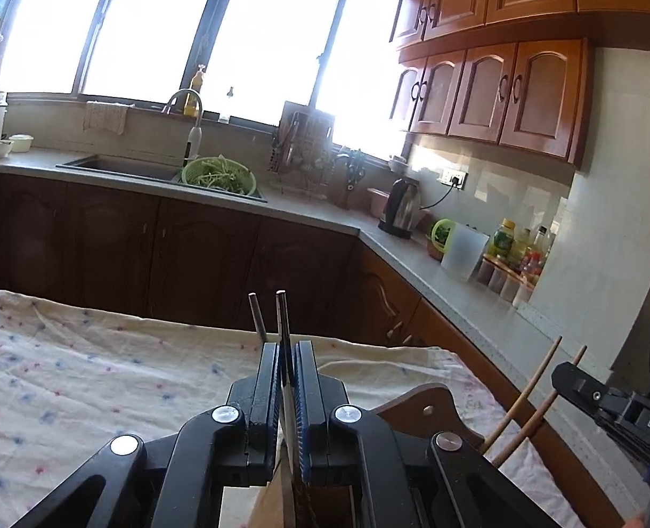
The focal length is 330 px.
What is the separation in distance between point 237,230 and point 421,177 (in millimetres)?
1195

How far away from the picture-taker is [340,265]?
125.3cm

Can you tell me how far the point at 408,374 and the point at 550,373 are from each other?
34.6 cm

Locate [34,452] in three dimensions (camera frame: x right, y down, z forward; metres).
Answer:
(-0.242, 0.165, 0.162)

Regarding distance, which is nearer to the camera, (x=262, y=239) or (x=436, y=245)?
(x=436, y=245)

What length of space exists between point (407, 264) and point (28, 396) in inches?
35.66

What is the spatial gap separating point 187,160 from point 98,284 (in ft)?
2.161

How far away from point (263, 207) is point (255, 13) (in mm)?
1234

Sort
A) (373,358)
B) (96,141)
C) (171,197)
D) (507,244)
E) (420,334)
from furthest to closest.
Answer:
(96,141) → (507,244) → (171,197) → (420,334) → (373,358)

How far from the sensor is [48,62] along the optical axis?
3.526 ft

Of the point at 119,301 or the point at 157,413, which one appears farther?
the point at 119,301

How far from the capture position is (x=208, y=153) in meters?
1.416

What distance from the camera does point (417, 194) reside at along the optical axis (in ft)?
4.288

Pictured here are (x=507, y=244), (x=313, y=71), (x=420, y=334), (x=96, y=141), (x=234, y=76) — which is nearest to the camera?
(x=420, y=334)

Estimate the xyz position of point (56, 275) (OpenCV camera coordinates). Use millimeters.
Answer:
(-987, 41, 919)

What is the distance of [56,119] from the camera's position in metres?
1.105

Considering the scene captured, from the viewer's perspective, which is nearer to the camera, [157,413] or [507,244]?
[157,413]

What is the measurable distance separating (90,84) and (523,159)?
2095mm

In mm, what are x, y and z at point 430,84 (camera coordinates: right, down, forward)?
(519, -834, 1334)

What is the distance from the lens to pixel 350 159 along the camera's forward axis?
1504mm

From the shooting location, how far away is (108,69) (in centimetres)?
126.0

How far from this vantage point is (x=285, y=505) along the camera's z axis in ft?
0.386

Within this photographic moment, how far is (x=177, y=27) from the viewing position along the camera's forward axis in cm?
129.8
